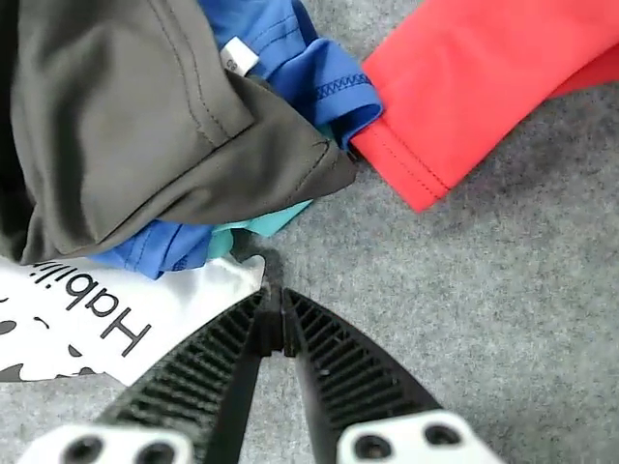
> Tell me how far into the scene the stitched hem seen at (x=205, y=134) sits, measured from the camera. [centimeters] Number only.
15.9
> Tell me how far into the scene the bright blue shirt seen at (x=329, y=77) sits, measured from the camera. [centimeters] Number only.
19.0
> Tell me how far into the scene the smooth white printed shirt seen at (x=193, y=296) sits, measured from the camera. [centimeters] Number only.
22.0
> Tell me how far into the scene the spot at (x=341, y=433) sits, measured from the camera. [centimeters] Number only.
7.8
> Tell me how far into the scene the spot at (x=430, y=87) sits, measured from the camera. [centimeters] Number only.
19.5
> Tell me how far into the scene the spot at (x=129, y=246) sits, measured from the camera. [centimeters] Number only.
19.2
